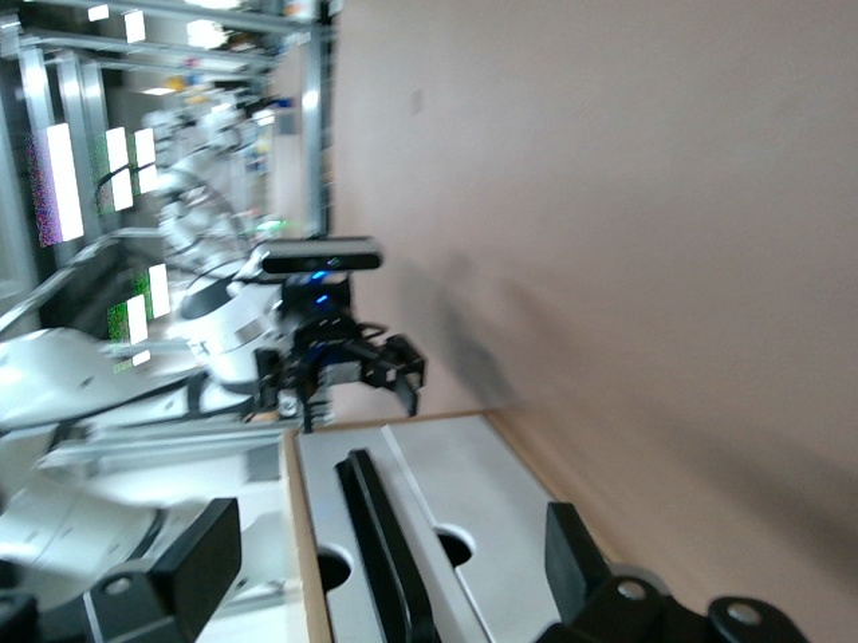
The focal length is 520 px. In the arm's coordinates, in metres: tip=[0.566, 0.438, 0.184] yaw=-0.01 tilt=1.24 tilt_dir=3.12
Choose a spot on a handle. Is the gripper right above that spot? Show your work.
Handle: at (376, 531)
Going straight down, the gripper lands at: (808, 439)
Offset right in the image ≈ -0.161 m
Offset up in the image ≈ -0.092 m
Image right, in the arm's axes = (cos(yaw), sin(yaw)) = (cos(-0.01), sin(-0.01)) = (1.000, -0.010)
Image up, in the arm's axes = (-sin(yaw), cos(yaw)) = (0.010, 1.000)
Move = offset right * image right + offset up * image up = -0.161 * (1.000, -0.010) + (-0.092) * (0.010, 1.000) = (-0.162, -0.090) m
Goal = tip + move = (0.566, 0.438) + (-0.162, -0.090) = (0.404, 0.348) m
Distance to move = sqrt((-0.162)^2 + (-0.090)^2) = 0.185 m
Lined up (within 0.02 m)? 0.185 >= 0.02, so no
